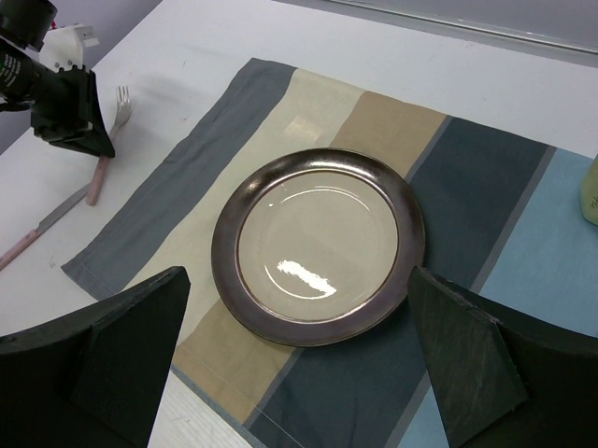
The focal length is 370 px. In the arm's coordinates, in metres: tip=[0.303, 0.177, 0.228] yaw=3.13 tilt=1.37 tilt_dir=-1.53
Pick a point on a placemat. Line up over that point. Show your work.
Placemat: pixel (511, 238)
Where the gripper would land: (352, 361)
Gap right in the picture ≈ 0.161 m
Gap up in the picture ≈ 0.107 m
Picture right, in the arm's axes = (cos(yaw), sin(yaw)) = (cos(3.13), sin(3.13)) = (-1.000, 0.012)
Picture up, in the arm's axes = (-sin(yaw), cos(yaw)) = (-0.012, -1.000)
Move = gap right × picture right + gap up × picture up = 0.161 × (-1.000, 0.012) + 0.107 × (-0.012, -1.000) = (-0.162, -0.105) m
Target = tip + move = (0.303, 0.177) + (-0.162, -0.105) = (0.141, 0.072) m
Length of the move = √((-0.162)² + (-0.105)²) = 0.193 m
Lined up to begin with (within 0.02 m)? 0.193 ≥ 0.02, so no
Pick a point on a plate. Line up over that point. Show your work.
Plate: pixel (319, 243)
Where the gripper would land: (352, 361)
Gap right in the picture ≈ -0.027 m
Gap up in the picture ≈ 0.120 m
Picture right, in the arm's axes = (cos(yaw), sin(yaw)) = (cos(3.13), sin(3.13)) = (-1.000, 0.012)
Picture up, in the arm's axes = (-sin(yaw), cos(yaw)) = (-0.012, -1.000)
Move = gap right × picture right + gap up × picture up = -0.027 × (-1.000, 0.012) + 0.120 × (-0.012, -1.000) = (0.026, -0.120) m
Target = tip + move = (0.303, 0.177) + (0.026, -0.120) = (0.329, 0.057) m
Length of the move = √(0.026² + (-0.120)²) = 0.123 m
Lined up to begin with (within 0.02 m)? 0.123 ≥ 0.02, so no
